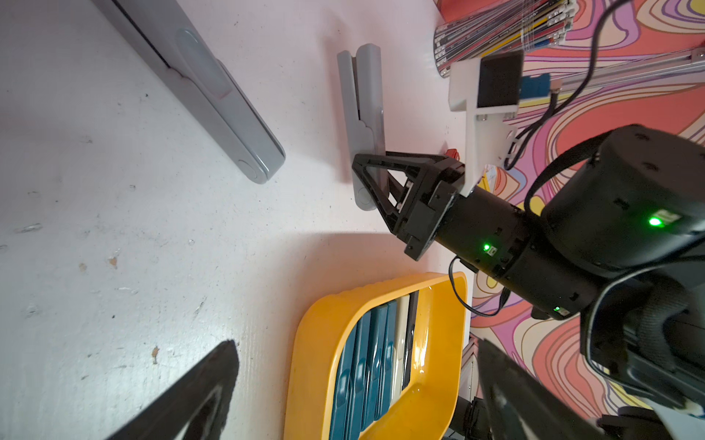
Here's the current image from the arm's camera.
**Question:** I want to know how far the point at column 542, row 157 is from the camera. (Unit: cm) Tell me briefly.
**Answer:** Approximately 71 cm.

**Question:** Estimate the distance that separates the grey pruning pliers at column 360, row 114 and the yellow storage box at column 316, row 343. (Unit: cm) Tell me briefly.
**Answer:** 20 cm or so.

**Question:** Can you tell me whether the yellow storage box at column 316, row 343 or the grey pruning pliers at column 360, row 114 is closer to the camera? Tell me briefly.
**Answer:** The yellow storage box sits closer.

